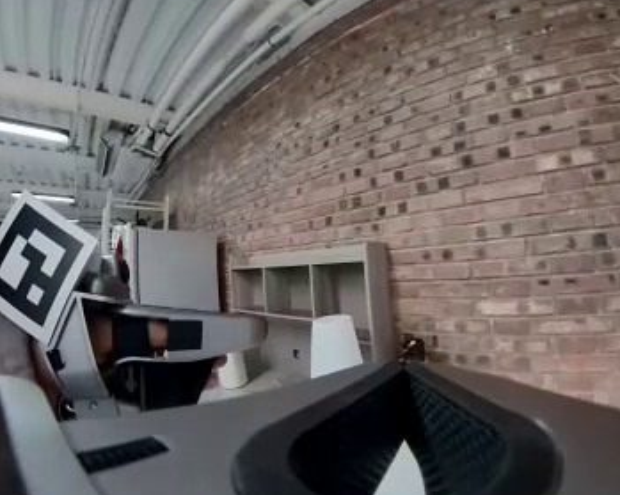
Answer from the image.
<question>For pixel <297, 373> and pixel <459, 45>, whose distance to the camera is larger? Reply in plain English.</question>
<answer>Pixel <297, 373>, by depth.</answer>
<question>How much distance separates the camera from pixel <395, 121>? No need to be exact. Reply in plain English.</question>
<answer>Close to 91 cm.</answer>
<question>What is the Euclidean distance between pixel <395, 121> and pixel <540, 31>? No need to be exact. Reply in plain English.</question>
<answer>Somewhere around 61 cm.</answer>
<question>distance pixel <297, 373> and pixel <459, 45>
No need to be exact. Reply in plain English.</question>
<answer>~155 cm</answer>
<question>Calculate the distance from pixel <565, 57> to pixel <473, 117>. No need to be exact. Reply in plain English.</question>
<answer>36 cm</answer>
<question>Let me know the depth of pixel <565, 57>. No need to be exact. Reply in plain English.</question>
<answer>It's about 45 cm away.</answer>
